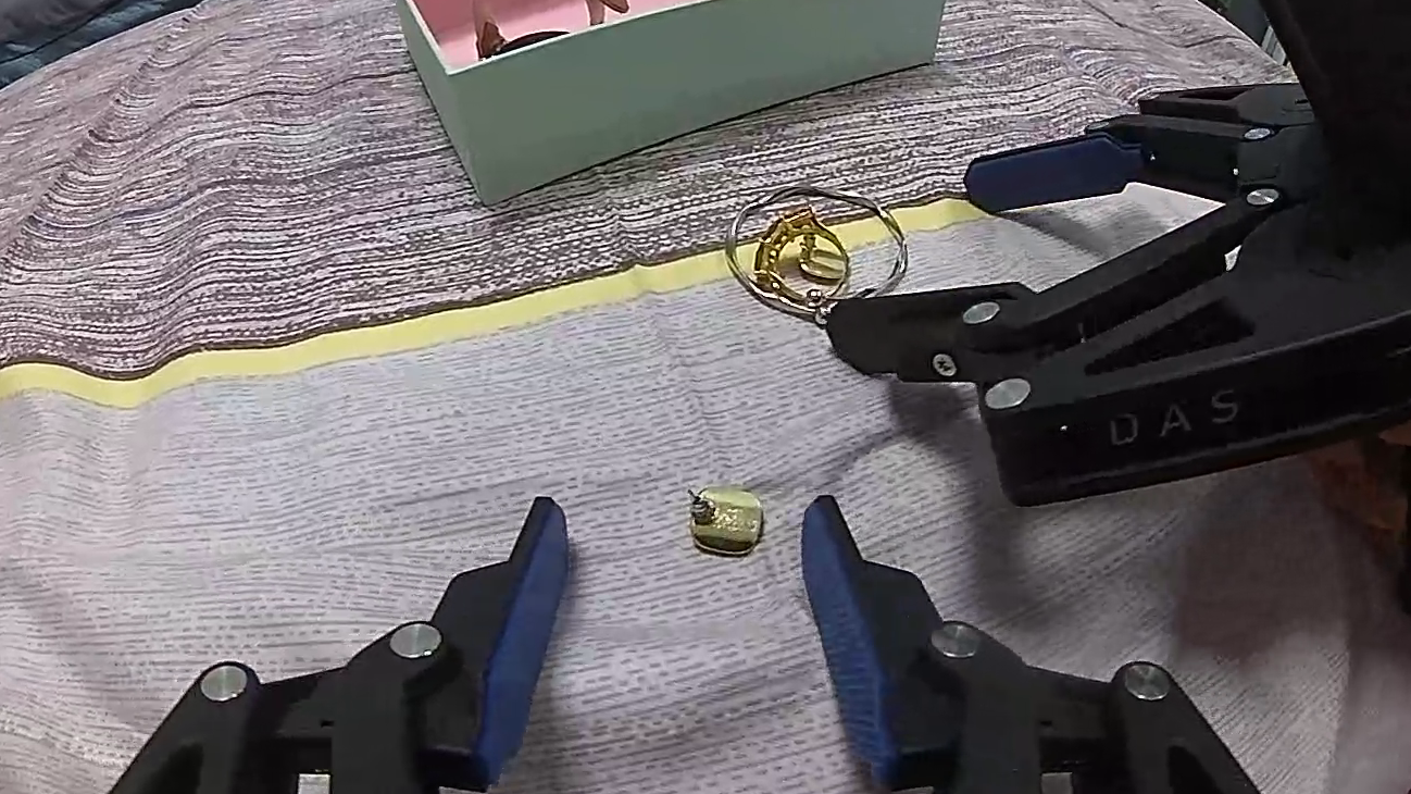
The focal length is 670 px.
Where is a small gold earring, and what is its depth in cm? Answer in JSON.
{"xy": [726, 522], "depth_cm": 12.6}
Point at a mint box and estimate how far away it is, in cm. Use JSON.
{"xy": [714, 72], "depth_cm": 20.7}
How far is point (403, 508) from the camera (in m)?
0.129
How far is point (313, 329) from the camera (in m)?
0.163
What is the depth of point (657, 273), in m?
0.178
